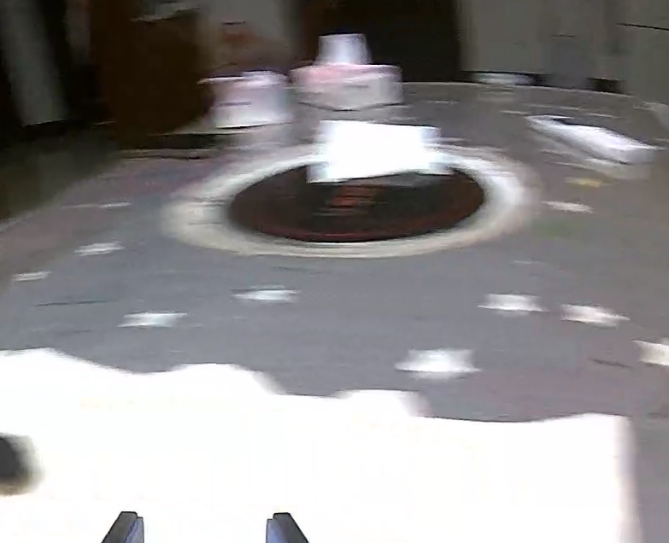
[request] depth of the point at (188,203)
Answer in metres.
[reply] That's 0.555 metres.
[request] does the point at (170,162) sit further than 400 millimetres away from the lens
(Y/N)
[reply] Y
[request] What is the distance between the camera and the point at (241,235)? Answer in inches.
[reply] Roughly 18.5 inches.
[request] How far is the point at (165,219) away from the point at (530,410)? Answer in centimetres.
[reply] 35.6 centimetres or so.
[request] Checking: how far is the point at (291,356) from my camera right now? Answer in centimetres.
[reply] Around 30.8 centimetres.
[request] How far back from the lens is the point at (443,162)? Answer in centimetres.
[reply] The point at (443,162) sits about 60.3 centimetres away.
